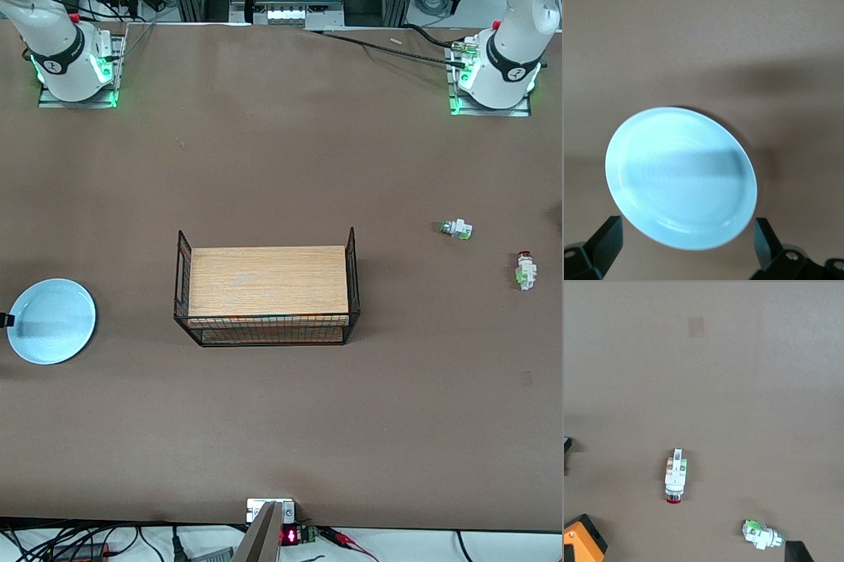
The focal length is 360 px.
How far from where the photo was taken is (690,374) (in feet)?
1.800

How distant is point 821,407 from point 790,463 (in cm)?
10.3

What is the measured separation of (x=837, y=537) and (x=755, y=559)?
0.146 m

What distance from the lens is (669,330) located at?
1.759 feet

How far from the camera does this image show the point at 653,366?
1.784 feet

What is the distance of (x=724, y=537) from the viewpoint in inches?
23.44

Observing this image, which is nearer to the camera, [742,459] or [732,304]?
[732,304]

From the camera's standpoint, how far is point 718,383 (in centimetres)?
55.3

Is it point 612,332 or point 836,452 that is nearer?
point 612,332

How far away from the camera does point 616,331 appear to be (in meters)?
0.533

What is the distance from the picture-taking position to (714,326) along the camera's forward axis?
53.8 centimetres

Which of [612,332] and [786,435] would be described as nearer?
[612,332]

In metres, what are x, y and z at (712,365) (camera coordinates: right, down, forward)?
(0.013, -0.088, 0.548)

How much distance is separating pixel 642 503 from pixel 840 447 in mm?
336

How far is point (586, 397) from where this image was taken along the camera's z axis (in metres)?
0.547

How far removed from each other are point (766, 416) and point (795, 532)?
0.205m

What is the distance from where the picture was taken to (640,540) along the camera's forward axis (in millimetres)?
589

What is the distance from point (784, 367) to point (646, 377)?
8.49 inches

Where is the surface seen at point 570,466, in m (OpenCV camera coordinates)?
(-0.212, 0.071, 0.564)

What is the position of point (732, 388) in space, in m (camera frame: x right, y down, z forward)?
(0.044, -0.052, 0.556)

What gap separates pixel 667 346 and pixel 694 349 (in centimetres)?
4.2
